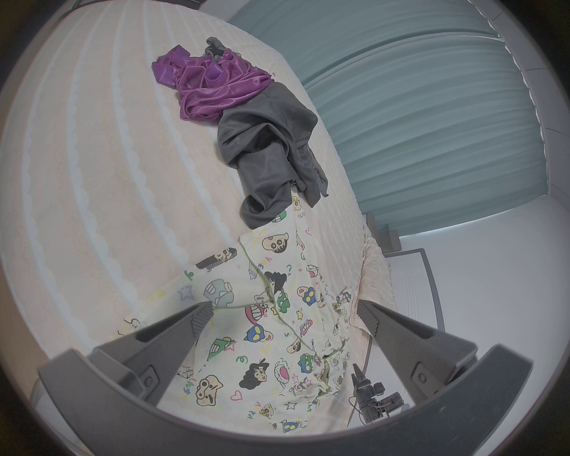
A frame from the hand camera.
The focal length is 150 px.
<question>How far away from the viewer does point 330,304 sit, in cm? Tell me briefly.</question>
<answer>Its depth is about 39.6 centimeters.</answer>
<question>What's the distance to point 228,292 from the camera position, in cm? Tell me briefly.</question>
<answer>Point 228,292 sits about 20.4 centimeters away.</answer>
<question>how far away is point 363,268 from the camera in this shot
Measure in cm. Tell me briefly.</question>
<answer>Point 363,268 sits about 76.6 centimeters away.</answer>
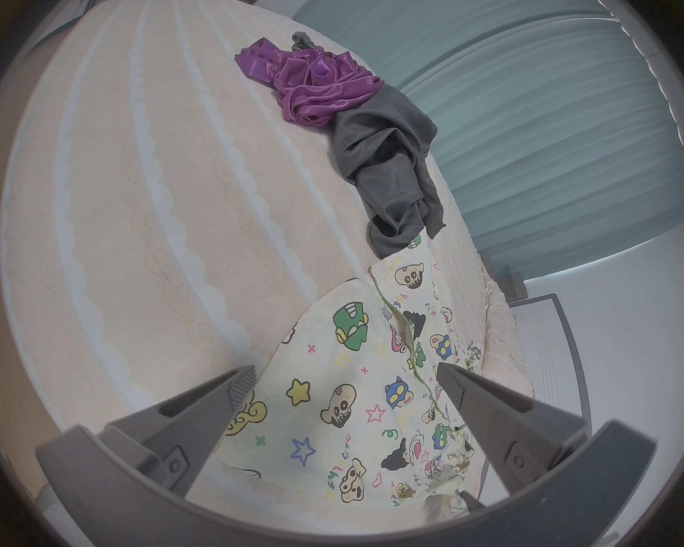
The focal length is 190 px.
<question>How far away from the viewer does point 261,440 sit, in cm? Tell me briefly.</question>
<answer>Its depth is about 10.2 centimeters.</answer>
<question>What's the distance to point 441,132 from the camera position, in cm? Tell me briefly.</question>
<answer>Point 441,132 sits about 107.5 centimeters away.</answer>
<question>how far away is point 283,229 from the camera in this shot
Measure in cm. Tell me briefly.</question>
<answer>Point 283,229 sits about 17.4 centimeters away.</answer>
